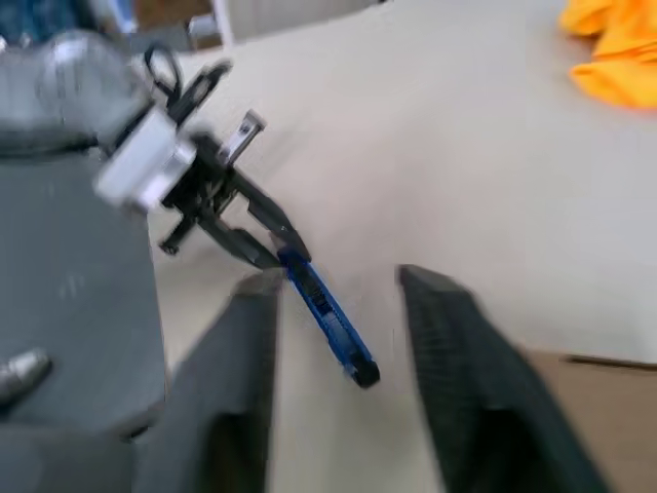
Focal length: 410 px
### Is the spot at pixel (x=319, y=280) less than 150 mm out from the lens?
No

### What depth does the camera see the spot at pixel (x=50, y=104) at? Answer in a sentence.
The spot at pixel (x=50, y=104) is at a depth of 234 mm.

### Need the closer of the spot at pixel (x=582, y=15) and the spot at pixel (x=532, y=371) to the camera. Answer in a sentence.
Looking at the spot at pixel (x=582, y=15) and the spot at pixel (x=532, y=371), the camera sits closer to the spot at pixel (x=532, y=371).

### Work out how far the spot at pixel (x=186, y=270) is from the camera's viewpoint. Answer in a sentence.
From the viewpoint of this photo, the spot at pixel (x=186, y=270) is 280 mm away.

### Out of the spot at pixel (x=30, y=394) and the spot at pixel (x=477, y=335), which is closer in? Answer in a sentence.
In the comparison between the spot at pixel (x=30, y=394) and the spot at pixel (x=477, y=335), the closer to the camera is the spot at pixel (x=477, y=335).

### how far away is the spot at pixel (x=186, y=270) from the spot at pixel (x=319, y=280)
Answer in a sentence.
The distance separating the spot at pixel (x=319, y=280) and the spot at pixel (x=186, y=270) is roughly 100 mm.

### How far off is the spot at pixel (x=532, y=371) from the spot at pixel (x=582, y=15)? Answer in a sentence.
The direct distance between the spot at pixel (x=582, y=15) and the spot at pixel (x=532, y=371) works out to 518 mm.

